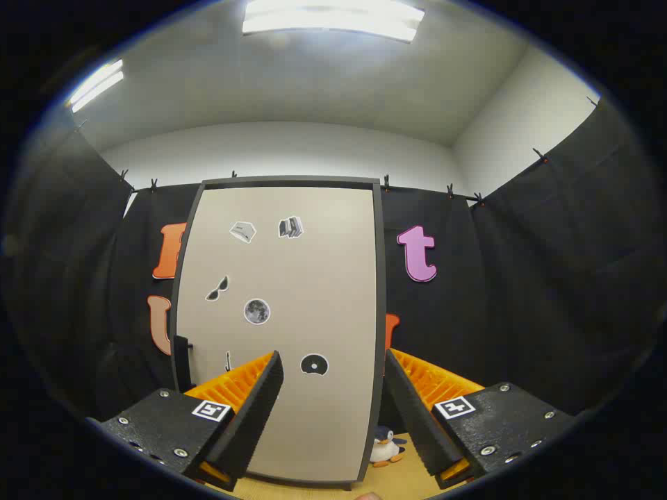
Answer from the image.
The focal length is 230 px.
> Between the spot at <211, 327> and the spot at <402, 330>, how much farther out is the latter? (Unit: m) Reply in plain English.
0.459 m behind.
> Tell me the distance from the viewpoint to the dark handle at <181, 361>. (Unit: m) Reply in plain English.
Around 0.284 m.
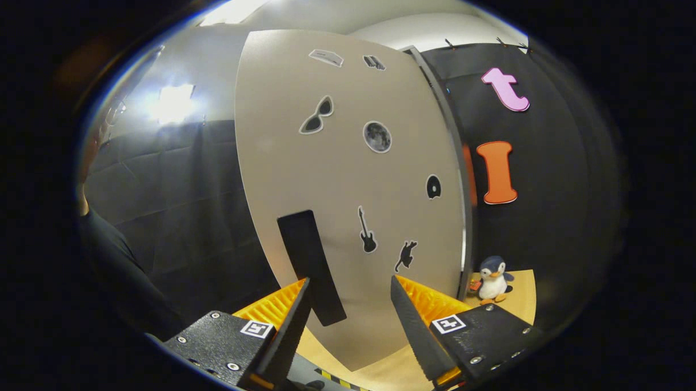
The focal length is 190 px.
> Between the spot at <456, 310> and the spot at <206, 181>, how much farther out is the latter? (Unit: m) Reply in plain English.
0.774 m behind.
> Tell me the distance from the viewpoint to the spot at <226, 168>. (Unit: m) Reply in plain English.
Around 0.936 m.
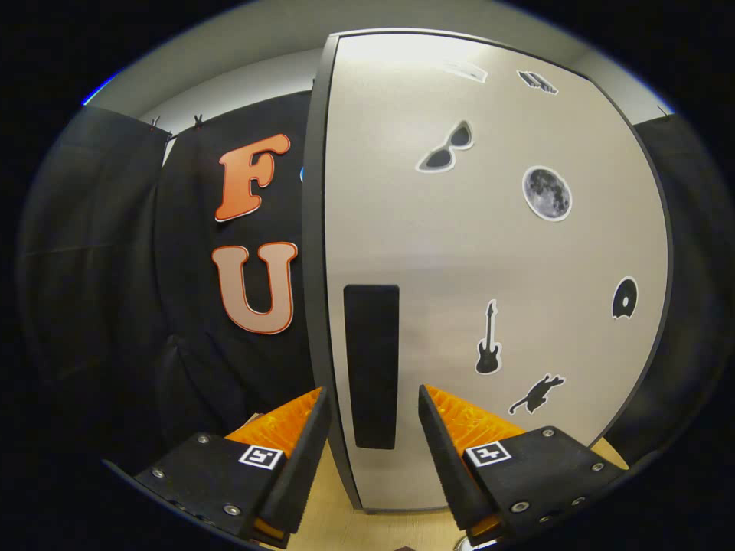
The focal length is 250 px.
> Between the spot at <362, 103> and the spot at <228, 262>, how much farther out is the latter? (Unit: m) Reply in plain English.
0.403 m behind.
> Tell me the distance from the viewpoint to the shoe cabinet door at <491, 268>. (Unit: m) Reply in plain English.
Around 0.169 m.
